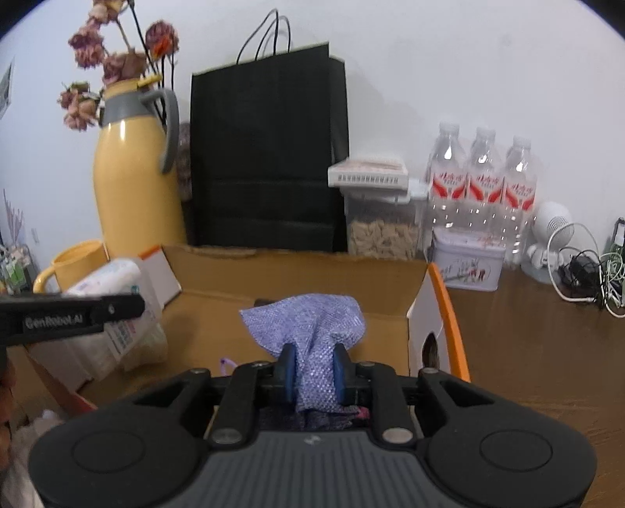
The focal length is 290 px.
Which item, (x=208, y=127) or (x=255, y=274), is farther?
(x=208, y=127)

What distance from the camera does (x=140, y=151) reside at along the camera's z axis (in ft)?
1.056

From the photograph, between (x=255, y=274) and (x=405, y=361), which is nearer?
(x=405, y=361)

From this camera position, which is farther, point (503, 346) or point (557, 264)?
point (557, 264)

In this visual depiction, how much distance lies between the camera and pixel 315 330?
0.457 feet

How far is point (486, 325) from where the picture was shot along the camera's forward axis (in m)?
0.292

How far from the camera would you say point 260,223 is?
449 millimetres

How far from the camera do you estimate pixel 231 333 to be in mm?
297

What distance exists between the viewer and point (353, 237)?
40.4cm

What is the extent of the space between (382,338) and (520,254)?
341 mm

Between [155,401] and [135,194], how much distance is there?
369 millimetres

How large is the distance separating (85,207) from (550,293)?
4.132 feet

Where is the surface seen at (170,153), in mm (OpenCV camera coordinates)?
(-195, -176, 335)

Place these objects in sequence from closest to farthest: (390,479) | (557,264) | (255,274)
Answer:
(390,479), (255,274), (557,264)

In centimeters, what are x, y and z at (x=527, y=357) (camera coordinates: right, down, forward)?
(22.6, 7.9, 23.7)

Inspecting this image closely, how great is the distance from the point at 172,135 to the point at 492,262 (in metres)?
0.467

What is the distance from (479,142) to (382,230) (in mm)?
232

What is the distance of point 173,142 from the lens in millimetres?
330

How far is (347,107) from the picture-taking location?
43.0 cm

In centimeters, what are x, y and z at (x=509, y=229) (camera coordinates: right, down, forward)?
(32.1, -8.6, 38.9)

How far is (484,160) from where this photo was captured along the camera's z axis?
37.4 centimetres

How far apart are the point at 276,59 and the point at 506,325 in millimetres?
470

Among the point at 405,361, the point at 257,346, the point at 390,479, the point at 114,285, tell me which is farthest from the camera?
the point at 257,346
